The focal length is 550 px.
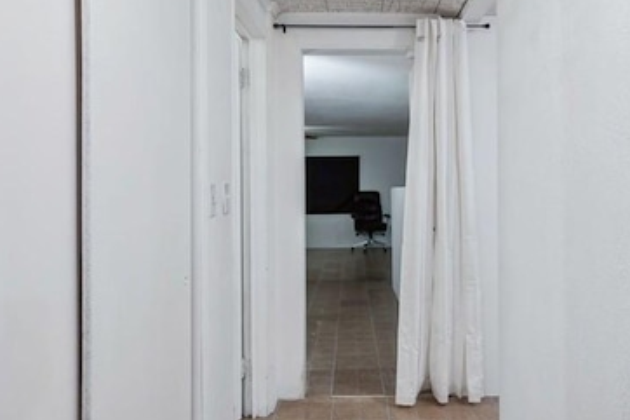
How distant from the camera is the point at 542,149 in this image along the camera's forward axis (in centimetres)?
165

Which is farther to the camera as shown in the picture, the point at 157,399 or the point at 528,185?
the point at 528,185

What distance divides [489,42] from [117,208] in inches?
114

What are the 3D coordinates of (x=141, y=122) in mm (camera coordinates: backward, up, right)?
(-1334, 208, -404)

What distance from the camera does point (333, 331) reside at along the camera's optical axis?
503cm

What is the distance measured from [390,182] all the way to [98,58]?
33.1ft

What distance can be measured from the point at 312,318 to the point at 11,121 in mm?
4844

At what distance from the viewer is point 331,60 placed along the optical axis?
14.2 ft

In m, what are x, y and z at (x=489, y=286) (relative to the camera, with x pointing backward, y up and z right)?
(-3.36, -0.48, 1.10)

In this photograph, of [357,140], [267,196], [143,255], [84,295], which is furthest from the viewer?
[357,140]

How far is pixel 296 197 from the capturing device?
345 cm

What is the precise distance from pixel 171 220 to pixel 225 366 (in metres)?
0.84

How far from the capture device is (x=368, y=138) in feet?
36.1

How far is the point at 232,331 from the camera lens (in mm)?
2307

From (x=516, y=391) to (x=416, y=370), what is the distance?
133cm

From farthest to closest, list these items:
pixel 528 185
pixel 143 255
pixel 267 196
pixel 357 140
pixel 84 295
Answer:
pixel 357 140
pixel 267 196
pixel 528 185
pixel 143 255
pixel 84 295

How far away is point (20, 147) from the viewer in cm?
92

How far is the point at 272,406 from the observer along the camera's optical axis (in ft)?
10.8

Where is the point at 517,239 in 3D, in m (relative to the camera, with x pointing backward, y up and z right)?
(-1.94, -0.11, 0.74)

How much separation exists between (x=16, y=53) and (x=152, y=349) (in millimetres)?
789

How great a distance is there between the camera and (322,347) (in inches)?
179

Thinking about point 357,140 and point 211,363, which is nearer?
point 211,363
